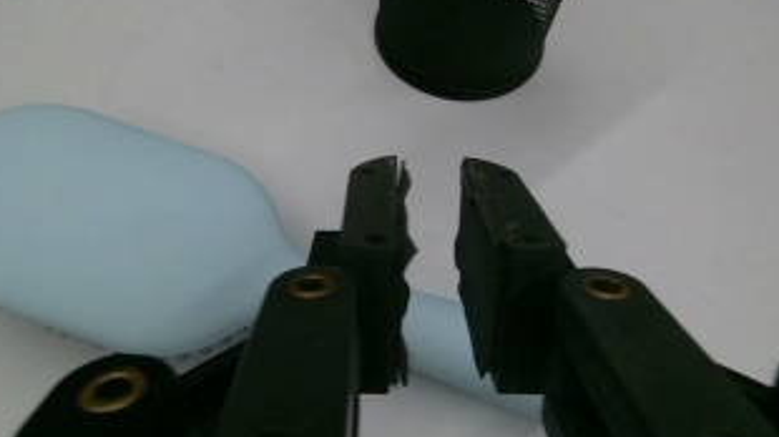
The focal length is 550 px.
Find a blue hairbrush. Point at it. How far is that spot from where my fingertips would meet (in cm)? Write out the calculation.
Where the fingertips would meet: at (442, 215), depth ≈ 11.2 cm
Blue hairbrush: at (76, 232), depth ≈ 16.5 cm
Ahead = object depth − fingertip depth = 16.5 − 11.2 = 5.3 cm
Right of the fingertips ≈ -10.6 cm
Down from the fingertips ≈ 0.6 cm
Total distance = √(ahead² + right² + down²) = √(5.3² + (-10.6)² + 0.6²) = 11.9 cm
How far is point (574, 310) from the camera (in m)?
0.071
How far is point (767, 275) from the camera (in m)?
0.217
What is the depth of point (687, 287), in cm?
21.2
